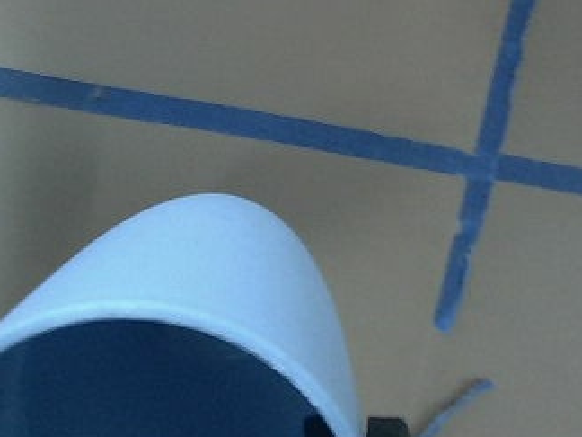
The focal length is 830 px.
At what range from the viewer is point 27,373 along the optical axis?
184mm

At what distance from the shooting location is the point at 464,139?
0.30 m

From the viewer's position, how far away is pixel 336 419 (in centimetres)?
14.0

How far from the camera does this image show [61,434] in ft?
0.61

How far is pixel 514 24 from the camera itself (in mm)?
292

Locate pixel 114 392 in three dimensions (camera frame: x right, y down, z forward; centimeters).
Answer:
(-4.4, 4.3, 20.8)

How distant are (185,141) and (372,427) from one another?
0.16 m

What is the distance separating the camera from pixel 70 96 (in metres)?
0.28

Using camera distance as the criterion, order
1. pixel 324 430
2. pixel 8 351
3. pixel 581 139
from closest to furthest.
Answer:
pixel 324 430 → pixel 8 351 → pixel 581 139

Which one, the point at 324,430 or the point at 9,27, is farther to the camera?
the point at 9,27

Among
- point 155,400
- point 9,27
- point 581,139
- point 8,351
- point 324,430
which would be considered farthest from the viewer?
point 581,139

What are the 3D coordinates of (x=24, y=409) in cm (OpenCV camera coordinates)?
(-5.7, 4.1, 18.0)

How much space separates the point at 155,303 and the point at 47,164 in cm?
16.4

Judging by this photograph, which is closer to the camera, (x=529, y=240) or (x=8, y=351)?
(x=8, y=351)

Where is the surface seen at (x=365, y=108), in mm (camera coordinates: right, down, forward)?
(26, -39, 292)

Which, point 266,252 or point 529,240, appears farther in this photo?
point 529,240

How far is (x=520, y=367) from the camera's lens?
316mm

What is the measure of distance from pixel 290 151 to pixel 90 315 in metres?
0.17

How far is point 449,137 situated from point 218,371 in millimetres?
123

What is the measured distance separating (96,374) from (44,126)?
0.11m

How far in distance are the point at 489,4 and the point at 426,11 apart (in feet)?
0.07

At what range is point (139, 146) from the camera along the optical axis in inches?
11.24

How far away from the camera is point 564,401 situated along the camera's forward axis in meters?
0.32
